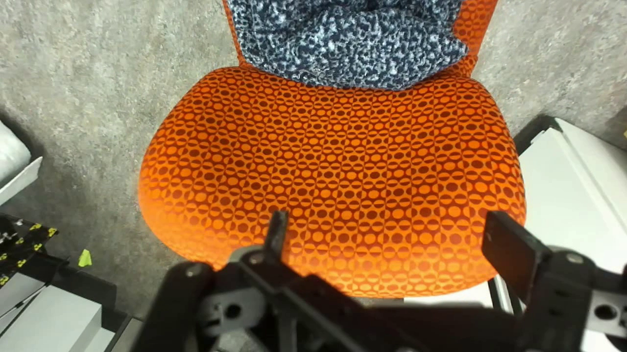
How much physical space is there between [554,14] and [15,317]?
10.024 ft

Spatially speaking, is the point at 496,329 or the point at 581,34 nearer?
the point at 496,329

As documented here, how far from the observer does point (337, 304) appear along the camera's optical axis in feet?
0.29

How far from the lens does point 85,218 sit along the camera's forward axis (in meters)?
2.12

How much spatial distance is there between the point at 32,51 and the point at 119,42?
441 millimetres

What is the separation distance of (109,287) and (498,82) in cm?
267.4

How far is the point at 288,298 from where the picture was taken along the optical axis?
91 millimetres

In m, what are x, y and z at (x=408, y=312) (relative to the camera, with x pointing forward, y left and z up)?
(0.094, -0.024, -0.036)

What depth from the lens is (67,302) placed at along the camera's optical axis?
2351mm

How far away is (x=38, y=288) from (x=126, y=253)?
649 mm

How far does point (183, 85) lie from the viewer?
143.4 cm

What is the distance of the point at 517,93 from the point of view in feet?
3.85

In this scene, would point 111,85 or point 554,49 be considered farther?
point 111,85

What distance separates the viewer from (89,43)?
1.41 metres

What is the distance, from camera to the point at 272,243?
126mm

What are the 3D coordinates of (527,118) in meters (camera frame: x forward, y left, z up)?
(1.216, -0.719, 0.196)

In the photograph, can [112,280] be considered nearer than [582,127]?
No
